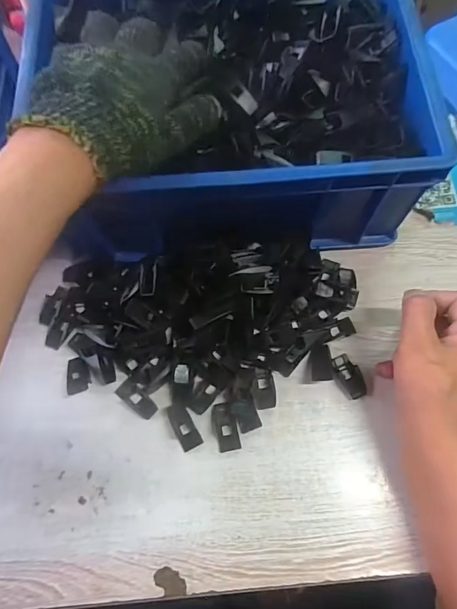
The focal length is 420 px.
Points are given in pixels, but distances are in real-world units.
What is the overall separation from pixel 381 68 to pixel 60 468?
1.472 ft

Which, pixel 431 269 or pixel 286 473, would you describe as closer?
pixel 286 473

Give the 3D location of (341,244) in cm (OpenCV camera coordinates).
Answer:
(11.2, -5.8, 41.5)

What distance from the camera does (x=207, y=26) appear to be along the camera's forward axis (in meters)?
0.41

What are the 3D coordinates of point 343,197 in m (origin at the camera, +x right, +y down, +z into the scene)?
(0.128, -0.117, 0.466)

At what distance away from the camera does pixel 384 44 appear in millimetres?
380

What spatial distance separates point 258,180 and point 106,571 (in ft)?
1.10

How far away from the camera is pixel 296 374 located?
384mm

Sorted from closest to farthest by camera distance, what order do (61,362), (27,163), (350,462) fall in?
1. (27,163)
2. (350,462)
3. (61,362)

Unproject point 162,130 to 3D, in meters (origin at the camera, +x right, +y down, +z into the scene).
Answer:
(-0.049, -0.128, 0.317)

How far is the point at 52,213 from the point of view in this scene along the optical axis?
27.2 cm

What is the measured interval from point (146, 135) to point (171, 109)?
0.121 ft

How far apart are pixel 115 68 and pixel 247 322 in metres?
0.22

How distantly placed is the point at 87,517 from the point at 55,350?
15.2cm

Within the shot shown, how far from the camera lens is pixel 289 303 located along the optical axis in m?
0.40

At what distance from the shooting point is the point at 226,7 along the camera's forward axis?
0.41 meters

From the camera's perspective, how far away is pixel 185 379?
0.37 metres

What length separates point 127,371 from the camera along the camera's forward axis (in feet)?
1.27

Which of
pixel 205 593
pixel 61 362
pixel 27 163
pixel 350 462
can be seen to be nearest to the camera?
pixel 27 163

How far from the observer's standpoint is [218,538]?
335 millimetres

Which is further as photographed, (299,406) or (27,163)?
(299,406)

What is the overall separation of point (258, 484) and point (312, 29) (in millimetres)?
424

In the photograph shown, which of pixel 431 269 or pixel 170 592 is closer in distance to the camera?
pixel 170 592
